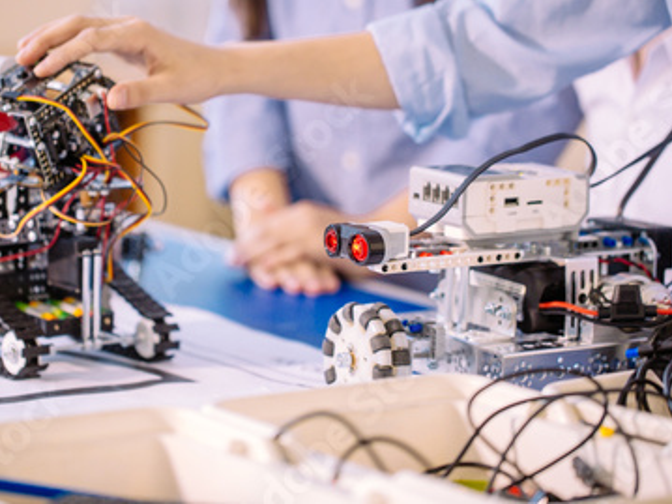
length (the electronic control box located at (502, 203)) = 109mm.
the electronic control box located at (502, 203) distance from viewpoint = 1068mm.
